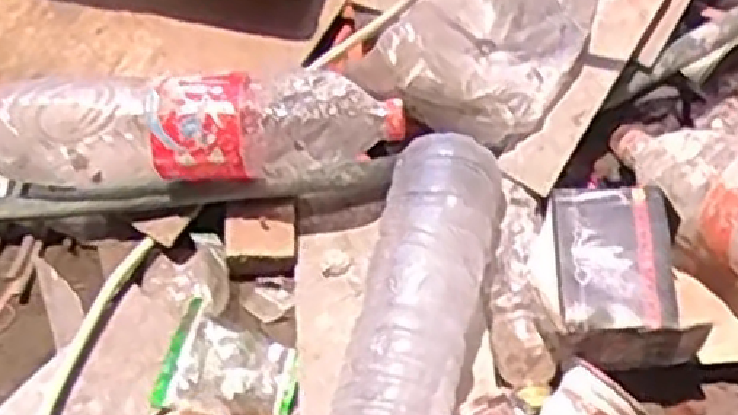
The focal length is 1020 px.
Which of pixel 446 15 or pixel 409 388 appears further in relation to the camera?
pixel 446 15

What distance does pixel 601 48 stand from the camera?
2.718ft

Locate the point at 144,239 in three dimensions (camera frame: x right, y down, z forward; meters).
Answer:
(-0.183, 0.026, 0.837)

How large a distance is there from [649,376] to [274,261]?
31.1cm

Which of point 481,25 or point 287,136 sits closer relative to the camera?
point 287,136

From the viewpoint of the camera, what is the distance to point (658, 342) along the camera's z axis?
28.76 inches

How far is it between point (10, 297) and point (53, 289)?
0.03 metres

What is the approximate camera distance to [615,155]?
0.86 m

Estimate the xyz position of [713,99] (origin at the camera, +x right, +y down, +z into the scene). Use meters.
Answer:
(0.295, -0.092, 0.859)

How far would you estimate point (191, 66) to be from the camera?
2.889 feet

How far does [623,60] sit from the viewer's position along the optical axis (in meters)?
0.83

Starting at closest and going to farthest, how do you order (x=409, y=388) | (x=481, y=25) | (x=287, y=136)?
(x=409, y=388) < (x=287, y=136) < (x=481, y=25)

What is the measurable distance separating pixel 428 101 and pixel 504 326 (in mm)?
190

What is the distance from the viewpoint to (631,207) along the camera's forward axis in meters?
0.75

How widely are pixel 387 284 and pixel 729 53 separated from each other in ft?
1.17

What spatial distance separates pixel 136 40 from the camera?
2.992 ft

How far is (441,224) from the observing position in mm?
761

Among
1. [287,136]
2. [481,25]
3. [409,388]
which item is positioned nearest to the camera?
[409,388]

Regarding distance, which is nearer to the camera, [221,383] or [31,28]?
[221,383]

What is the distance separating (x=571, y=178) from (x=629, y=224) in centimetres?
11.2

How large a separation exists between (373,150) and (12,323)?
318 mm

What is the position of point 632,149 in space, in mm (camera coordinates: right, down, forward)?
(219, -48, 837)

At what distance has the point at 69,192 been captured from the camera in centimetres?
82.1
